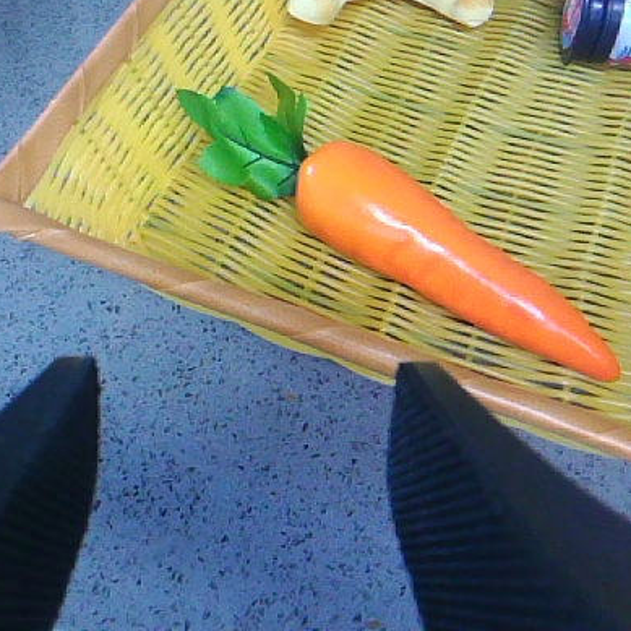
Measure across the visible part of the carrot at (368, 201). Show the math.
Actual span ≈ 18.9 cm
Opposite edges: (185, 91), (607, 345)
Span in pixels = √((607 - 185)² + (345 - 91)²) = 493 px
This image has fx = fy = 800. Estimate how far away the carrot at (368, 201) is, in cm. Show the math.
Depth = focal length · actual span / span in pixels = 800 · 18.9 / 493 = 30.7 cm
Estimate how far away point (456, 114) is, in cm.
38.3
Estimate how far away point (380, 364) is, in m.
0.23
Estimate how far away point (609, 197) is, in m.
0.35
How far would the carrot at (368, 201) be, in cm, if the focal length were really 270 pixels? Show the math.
Depth = focal length · actual span / span in pixels = 270 · 18.9 / 493 = 10.4 cm
